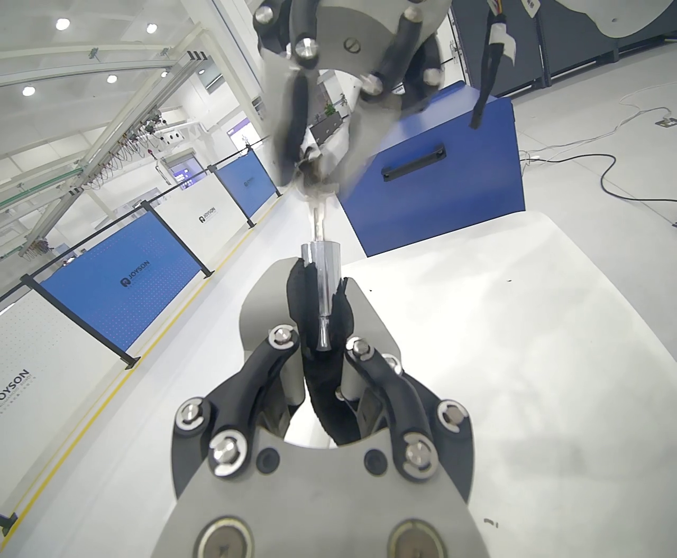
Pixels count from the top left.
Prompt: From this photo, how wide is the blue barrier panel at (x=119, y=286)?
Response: 924 mm

